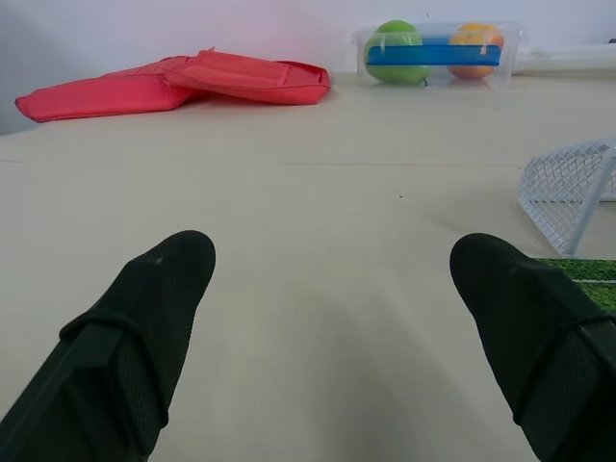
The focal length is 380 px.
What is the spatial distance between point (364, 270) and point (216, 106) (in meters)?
0.39

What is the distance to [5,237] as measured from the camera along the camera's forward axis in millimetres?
212

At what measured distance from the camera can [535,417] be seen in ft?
0.23

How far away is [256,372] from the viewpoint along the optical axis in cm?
12.8

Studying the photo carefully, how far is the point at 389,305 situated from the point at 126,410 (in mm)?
110

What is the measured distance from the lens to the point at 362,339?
138 mm

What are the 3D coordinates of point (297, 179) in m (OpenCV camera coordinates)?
(-0.007, -0.037, 0.265)

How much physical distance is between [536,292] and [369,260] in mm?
109

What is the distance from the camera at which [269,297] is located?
0.16 metres

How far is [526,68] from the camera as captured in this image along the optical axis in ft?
1.75

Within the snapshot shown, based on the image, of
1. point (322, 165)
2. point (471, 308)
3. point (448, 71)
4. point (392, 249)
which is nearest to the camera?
point (471, 308)

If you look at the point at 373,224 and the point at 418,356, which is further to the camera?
the point at 373,224

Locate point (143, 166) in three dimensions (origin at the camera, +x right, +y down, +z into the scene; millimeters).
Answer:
(-131, -52, 301)

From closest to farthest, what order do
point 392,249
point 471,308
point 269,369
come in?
point 471,308, point 269,369, point 392,249

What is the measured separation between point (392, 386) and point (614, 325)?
2.83 inches

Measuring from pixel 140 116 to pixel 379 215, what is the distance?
364mm

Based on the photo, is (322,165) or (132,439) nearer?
(132,439)

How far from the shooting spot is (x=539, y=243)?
0.591ft

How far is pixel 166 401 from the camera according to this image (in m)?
0.07

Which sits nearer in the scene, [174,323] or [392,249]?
[174,323]

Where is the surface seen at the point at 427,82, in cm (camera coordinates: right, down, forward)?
(16.7, -21.0, 52.6)

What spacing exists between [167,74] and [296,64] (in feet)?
0.65

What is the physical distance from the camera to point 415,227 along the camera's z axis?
20.2 cm
